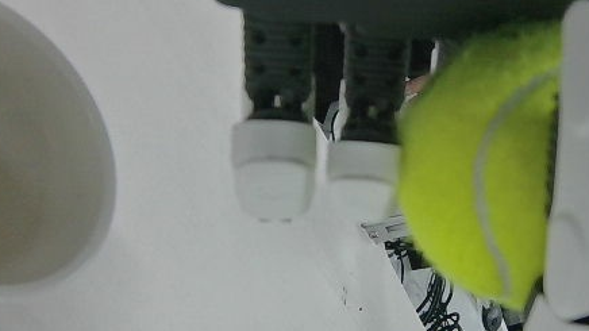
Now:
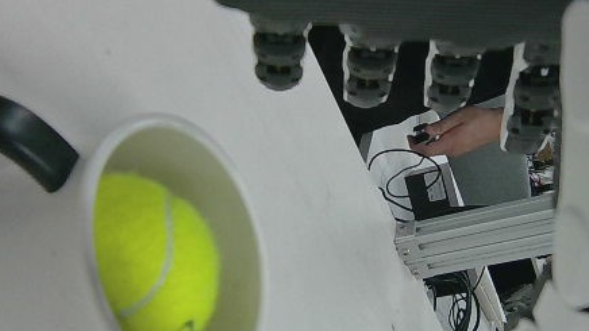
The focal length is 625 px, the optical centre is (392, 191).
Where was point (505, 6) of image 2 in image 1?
on the gripper
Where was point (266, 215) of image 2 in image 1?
[185, 160]
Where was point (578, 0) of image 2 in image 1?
on the gripper
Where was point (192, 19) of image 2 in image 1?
out of view
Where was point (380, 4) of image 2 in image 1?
on the gripper
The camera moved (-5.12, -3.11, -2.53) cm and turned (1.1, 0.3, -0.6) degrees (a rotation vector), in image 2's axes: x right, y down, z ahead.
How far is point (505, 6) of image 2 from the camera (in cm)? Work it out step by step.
Same point in image 1: it moves with the camera, so can't triangulate
Depth ≈ 8.8 cm
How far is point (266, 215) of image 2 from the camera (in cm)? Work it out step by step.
Same point in image 1: (185, 160)
Lens distortion: small
Without the rotation = (185, 160) rotated by (-1.1, -0.3, 0.6) degrees = (182, 170)
Shift in x = 182 − 266 = -84 px
Pixels from centre = 182 − 392 = -210 px
Depth = (focal length × move right − pixels from centre × move ahead) / shift = (625 × (-5.12) − (-210) × (-2.53)) / (-84) = (-3200 − 531.3) / (-84) = -3731.3 / (-84) = 44.4 cm
